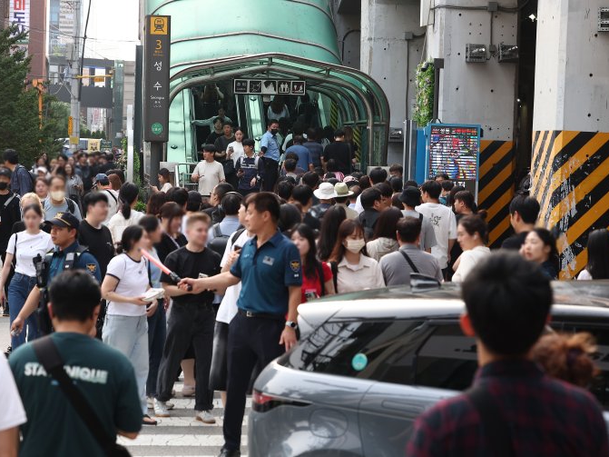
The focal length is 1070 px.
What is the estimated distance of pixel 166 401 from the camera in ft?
30.4

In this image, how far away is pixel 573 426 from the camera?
9.63 ft

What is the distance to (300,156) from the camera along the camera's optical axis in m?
20.3

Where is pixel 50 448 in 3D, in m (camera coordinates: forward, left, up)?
(4.17, 0.99, -0.86)

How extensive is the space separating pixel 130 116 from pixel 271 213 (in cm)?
1610

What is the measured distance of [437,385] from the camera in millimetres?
4792

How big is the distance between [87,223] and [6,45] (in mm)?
21791

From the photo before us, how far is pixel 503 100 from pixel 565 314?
1447 centimetres

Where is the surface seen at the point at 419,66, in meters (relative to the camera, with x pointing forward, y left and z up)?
(19.65, -2.11, 2.95)

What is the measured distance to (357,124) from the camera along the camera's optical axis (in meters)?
24.6

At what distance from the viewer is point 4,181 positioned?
1437cm

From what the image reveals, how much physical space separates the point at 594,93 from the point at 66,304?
32.8 ft

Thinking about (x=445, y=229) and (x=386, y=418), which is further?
(x=445, y=229)

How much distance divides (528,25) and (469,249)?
17.7 meters

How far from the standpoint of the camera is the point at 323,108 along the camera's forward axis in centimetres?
2711

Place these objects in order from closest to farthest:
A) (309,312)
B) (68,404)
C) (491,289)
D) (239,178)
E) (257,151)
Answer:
(491,289)
(68,404)
(309,312)
(239,178)
(257,151)

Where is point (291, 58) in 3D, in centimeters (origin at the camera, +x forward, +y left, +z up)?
(2211, 26, 350)

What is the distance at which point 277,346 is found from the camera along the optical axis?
7275 mm

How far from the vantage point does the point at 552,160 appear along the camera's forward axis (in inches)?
519

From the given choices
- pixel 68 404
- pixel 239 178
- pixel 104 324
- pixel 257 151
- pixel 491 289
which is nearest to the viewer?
pixel 491 289

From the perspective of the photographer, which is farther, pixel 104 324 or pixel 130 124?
pixel 130 124

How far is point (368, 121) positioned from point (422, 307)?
18662 mm

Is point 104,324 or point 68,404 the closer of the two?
point 68,404
